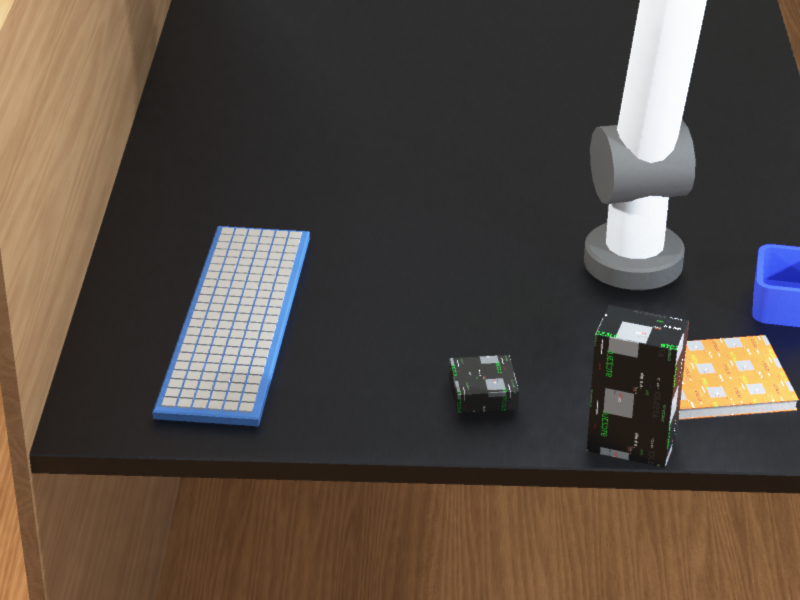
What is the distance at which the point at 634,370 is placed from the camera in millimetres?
2227

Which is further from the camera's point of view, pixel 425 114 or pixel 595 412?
pixel 425 114

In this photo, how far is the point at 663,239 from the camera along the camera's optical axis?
2613 mm

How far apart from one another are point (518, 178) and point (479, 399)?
0.58 metres

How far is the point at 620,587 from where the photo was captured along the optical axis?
3.37 meters

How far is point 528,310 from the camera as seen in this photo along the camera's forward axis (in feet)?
8.41

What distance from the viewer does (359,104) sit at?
3.04 metres

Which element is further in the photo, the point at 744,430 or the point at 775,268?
the point at 775,268

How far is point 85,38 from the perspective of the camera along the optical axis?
2590mm

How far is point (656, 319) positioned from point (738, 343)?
268 mm

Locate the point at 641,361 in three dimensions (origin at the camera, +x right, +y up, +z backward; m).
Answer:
(0.276, -0.070, -2.217)

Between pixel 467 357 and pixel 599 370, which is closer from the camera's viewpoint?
pixel 599 370

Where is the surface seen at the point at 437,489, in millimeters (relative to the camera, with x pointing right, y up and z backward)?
(69, -351, -3594)

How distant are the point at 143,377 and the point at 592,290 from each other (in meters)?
0.61

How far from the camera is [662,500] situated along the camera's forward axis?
357.1 cm

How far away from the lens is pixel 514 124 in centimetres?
299.0

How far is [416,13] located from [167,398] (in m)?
1.17
